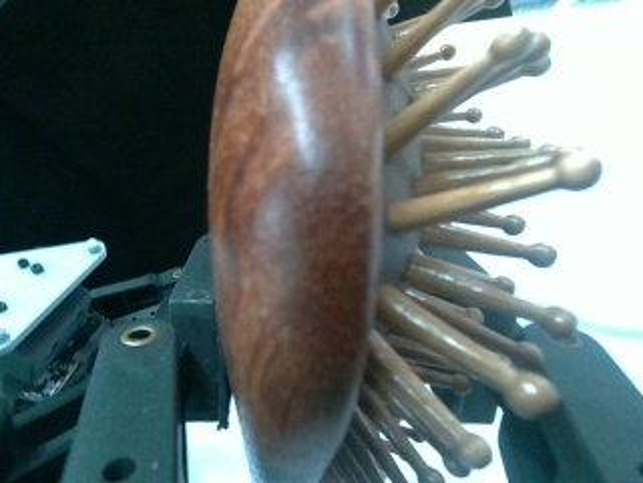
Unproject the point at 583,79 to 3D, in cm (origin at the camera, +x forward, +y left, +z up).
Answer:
(37.9, -21.4, 13.3)

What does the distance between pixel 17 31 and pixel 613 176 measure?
41.07 inches

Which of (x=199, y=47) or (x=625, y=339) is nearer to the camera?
(x=625, y=339)

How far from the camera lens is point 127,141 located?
3.429ft

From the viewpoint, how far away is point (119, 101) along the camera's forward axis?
99.9 centimetres

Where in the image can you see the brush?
(298, 250)

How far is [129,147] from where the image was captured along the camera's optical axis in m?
1.054

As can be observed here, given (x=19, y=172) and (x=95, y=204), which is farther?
(x=95, y=204)

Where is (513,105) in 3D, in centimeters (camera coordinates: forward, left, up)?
(39.6, -16.6, 11.8)

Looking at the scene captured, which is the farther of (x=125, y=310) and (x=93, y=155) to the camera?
(x=93, y=155)

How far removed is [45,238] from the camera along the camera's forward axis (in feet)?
3.338

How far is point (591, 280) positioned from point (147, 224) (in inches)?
43.03

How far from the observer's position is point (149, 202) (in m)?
1.132

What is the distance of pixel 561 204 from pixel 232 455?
0.950ft

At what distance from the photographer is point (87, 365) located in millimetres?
208

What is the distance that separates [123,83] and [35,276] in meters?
0.947

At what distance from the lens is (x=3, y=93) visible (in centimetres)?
85.8

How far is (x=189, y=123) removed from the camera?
3.659 feet
